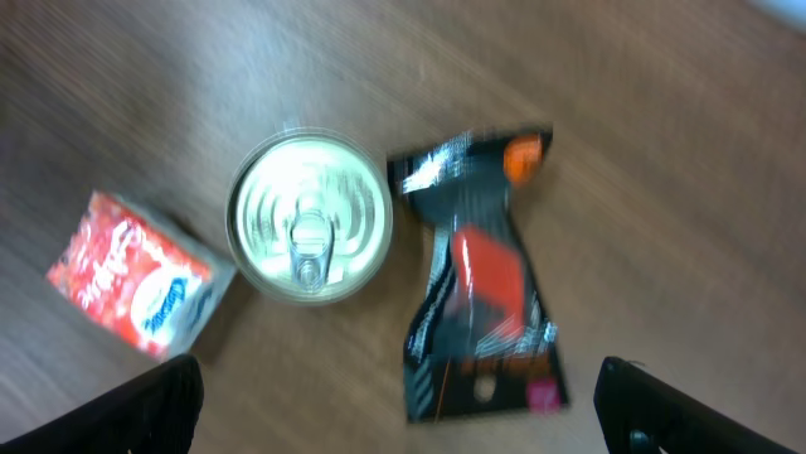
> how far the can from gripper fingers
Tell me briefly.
approx 0.104 metres
